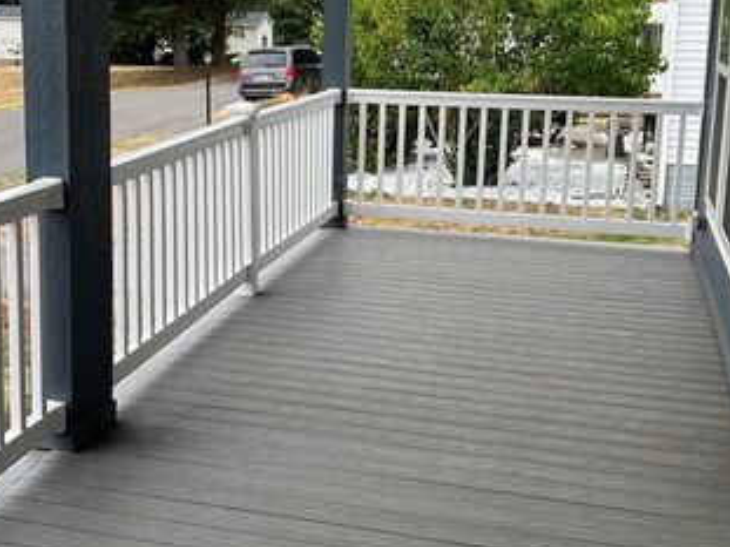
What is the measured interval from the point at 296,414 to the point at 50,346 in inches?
36.4

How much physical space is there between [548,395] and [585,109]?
122 inches

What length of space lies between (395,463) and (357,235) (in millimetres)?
3365

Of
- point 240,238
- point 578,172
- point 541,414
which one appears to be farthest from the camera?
point 578,172

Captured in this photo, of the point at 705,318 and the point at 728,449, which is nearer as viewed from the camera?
the point at 728,449

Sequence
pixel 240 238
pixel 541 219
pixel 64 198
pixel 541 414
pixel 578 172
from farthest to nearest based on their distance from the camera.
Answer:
pixel 578 172
pixel 541 219
pixel 240 238
pixel 541 414
pixel 64 198

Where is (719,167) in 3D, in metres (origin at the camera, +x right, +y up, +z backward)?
(1.79, 0.55, -5.26)

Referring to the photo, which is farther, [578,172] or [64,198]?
[578,172]

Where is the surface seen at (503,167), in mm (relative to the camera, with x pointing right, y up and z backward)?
(885, 688, -6535)

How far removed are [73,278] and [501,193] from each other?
4.00 m

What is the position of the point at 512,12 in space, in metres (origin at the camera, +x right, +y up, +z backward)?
(1.46, 2.60, -9.97)

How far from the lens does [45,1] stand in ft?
9.36

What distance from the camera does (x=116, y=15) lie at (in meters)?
14.5

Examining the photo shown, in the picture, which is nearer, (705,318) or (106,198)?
(106,198)

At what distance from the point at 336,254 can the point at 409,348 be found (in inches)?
67.7

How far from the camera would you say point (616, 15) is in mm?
9892

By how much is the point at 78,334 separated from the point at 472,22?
747cm

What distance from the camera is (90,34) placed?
3.01 metres

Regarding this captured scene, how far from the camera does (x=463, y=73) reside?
32.5 ft

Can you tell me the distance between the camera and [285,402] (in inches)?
145

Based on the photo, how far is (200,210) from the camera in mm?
4293

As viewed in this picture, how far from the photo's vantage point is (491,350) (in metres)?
4.37

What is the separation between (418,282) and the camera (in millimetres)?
5429
